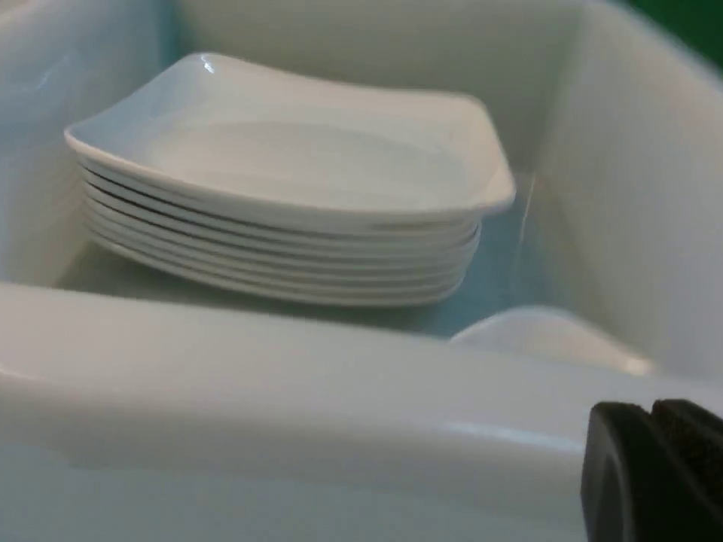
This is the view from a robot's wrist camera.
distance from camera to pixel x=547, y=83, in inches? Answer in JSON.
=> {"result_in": 23.0}
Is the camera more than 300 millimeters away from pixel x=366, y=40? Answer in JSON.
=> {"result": true}
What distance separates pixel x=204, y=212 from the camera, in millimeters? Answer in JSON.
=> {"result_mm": 327}
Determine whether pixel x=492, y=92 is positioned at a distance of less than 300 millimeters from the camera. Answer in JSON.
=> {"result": false}
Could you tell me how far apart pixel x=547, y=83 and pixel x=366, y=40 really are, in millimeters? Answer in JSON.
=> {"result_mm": 159}
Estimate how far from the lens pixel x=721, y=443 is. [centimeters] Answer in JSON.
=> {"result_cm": 9.9}
